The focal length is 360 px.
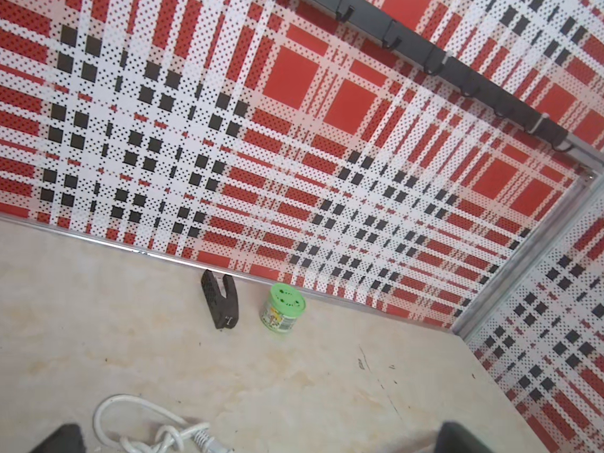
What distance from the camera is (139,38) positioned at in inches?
18.90

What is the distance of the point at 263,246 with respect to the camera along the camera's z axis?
0.731 meters

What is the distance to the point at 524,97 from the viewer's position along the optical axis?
27.55 inches

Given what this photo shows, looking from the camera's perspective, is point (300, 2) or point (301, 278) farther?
point (301, 278)

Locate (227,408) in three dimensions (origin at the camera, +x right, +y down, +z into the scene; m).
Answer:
(-0.096, 0.216, 0.437)

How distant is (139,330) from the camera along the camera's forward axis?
46.4 centimetres

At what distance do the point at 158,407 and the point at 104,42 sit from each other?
450mm

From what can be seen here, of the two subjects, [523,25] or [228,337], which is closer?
[228,337]

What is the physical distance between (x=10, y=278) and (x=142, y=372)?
21.2 centimetres

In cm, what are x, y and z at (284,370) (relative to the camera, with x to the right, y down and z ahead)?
(-2.9, 20.6, 54.1)

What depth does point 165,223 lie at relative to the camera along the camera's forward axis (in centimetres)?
64.0

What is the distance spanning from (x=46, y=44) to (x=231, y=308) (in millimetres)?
430

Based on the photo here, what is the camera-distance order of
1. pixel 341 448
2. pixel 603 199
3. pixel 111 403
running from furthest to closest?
pixel 603 199 → pixel 341 448 → pixel 111 403

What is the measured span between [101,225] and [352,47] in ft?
1.655

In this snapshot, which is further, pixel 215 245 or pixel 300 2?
pixel 215 245

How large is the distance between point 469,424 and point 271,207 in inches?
19.87

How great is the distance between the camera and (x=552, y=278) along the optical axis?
2.822 feet

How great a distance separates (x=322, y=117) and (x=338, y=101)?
3.3cm

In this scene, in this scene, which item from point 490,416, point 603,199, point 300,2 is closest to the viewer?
point 300,2

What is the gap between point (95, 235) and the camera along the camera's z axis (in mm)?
607

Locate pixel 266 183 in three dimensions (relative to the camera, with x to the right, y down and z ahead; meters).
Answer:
(-0.069, -0.073, 0.659)

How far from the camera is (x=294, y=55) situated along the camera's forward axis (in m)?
0.553

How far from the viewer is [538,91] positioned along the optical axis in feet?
2.303
